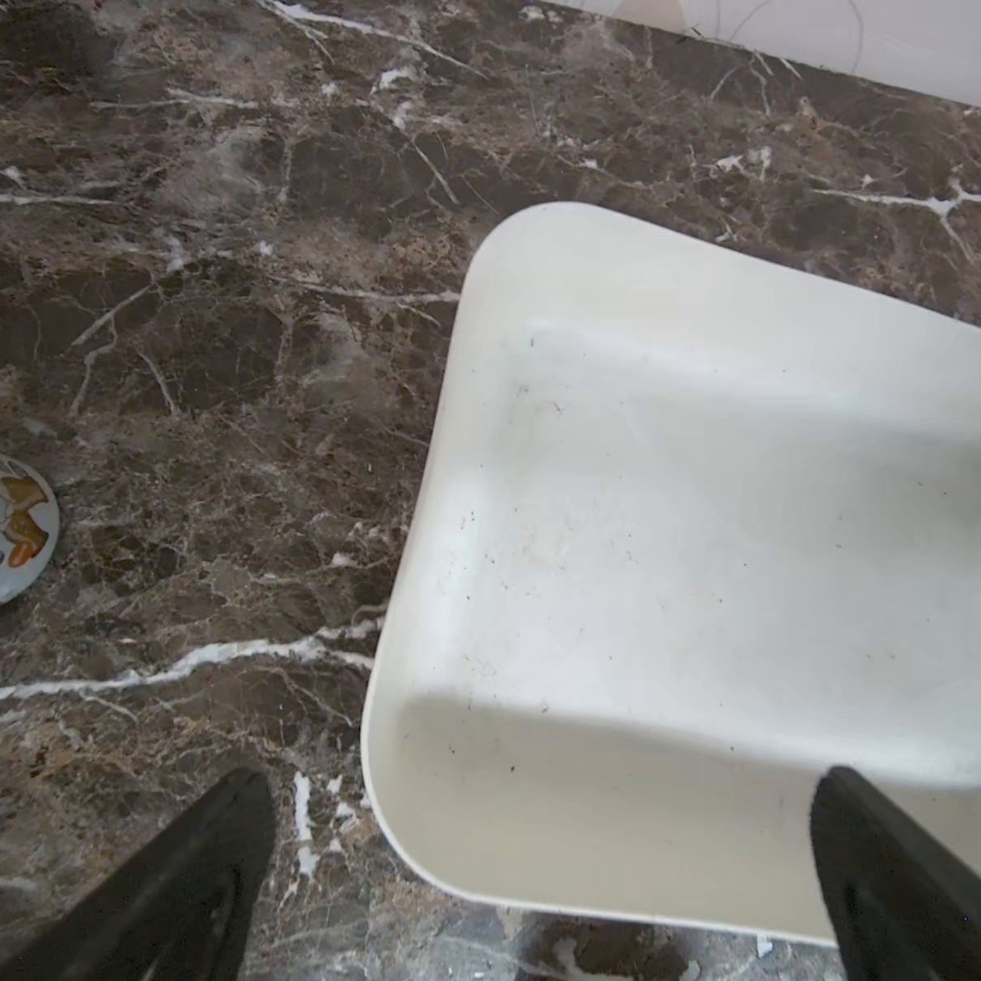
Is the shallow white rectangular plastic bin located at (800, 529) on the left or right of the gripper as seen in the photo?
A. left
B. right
B.
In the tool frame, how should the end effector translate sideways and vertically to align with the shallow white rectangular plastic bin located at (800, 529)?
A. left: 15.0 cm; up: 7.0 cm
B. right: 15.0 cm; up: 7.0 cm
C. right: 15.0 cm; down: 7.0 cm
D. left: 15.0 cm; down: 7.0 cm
C.
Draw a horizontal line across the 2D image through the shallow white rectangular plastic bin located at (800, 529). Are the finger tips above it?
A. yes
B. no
B.
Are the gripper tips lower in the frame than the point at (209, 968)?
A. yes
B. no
B.
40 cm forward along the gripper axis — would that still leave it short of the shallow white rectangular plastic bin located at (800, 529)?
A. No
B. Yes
A.
